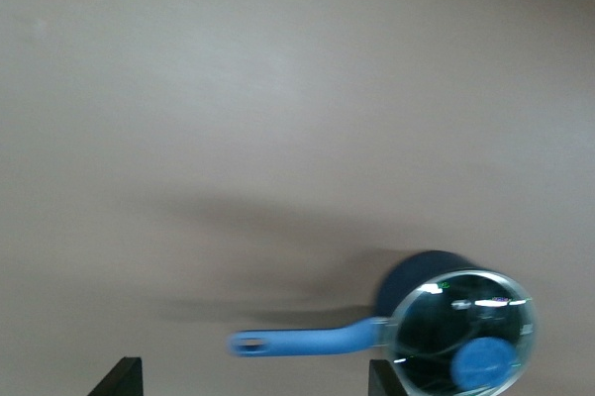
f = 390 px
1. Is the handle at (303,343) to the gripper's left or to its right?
Confirmed: right.
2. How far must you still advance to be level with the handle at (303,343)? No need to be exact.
About 23 centimetres, forward only.
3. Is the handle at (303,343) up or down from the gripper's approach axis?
Move the gripper down.
